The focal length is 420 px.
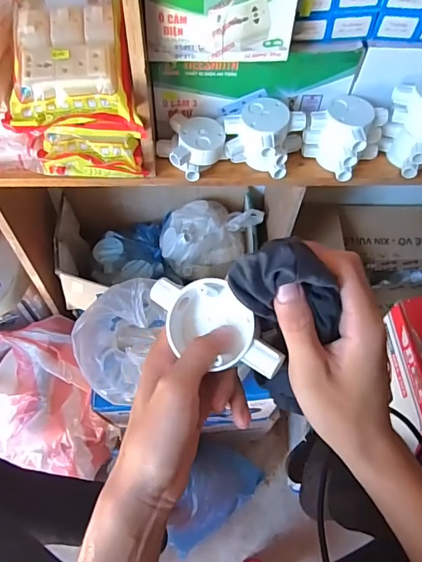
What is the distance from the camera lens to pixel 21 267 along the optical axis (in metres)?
0.827

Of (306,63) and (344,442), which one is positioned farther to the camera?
(306,63)

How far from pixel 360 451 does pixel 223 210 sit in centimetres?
70.2

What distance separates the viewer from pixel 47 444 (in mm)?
819

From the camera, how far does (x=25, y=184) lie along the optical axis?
64.0cm

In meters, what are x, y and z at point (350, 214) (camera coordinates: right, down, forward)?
(0.320, -0.151, 0.984)

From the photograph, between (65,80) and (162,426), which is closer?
(162,426)

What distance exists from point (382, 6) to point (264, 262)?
45.7 cm

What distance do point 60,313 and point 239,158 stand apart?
582 millimetres

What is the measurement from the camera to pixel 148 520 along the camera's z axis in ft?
0.914

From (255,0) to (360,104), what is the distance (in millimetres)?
210

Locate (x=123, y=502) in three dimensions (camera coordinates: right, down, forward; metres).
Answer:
(-0.057, 0.145, 0.269)

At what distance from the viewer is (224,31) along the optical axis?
19.68 inches

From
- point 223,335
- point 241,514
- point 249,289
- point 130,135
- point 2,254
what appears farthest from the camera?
point 241,514

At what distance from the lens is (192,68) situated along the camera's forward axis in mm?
568

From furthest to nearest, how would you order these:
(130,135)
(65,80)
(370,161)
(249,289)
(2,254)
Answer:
1. (2,254)
2. (370,161)
3. (130,135)
4. (65,80)
5. (249,289)

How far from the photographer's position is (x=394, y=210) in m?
0.983

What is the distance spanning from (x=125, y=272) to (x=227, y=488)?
507mm

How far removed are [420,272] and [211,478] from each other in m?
0.653

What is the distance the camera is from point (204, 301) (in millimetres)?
327

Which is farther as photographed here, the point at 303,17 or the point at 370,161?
the point at 370,161

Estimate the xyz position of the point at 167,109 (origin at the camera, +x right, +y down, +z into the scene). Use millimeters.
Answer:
(-63, -246, 620)

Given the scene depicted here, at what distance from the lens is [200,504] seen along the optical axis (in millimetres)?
842
